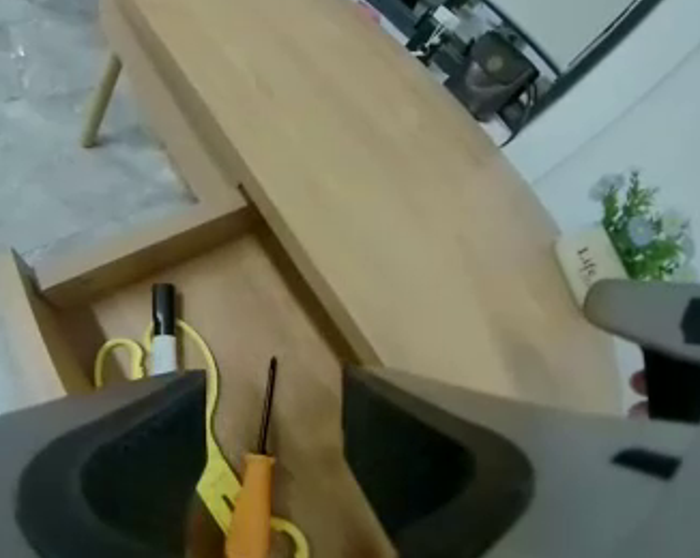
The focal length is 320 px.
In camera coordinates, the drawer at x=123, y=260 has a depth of 17 centimetres.
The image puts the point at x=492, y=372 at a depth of 25 centimetres.
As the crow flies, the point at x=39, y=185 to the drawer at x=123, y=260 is 54 centimetres.
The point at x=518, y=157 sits 64 centimetres from the camera.
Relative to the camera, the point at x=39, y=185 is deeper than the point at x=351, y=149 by 17 centimetres.
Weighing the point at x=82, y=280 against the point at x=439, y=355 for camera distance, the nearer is the point at x=82, y=280.
